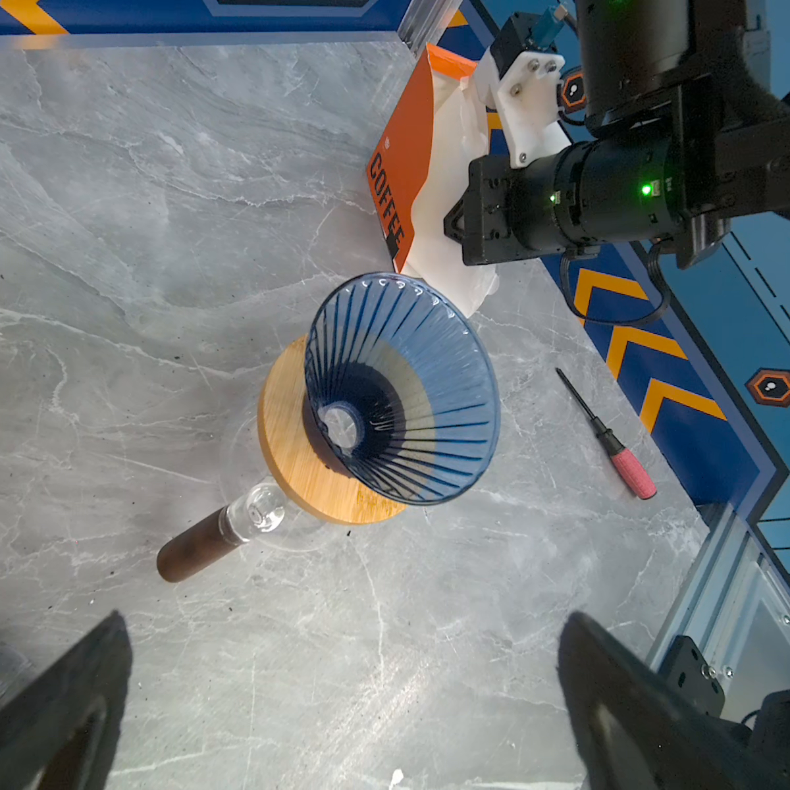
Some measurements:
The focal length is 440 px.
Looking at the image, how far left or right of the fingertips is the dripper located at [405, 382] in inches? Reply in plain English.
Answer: Probably 1.3 inches to the right.
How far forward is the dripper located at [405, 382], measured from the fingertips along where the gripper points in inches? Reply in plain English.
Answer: 5.8 inches in the pointing direction.
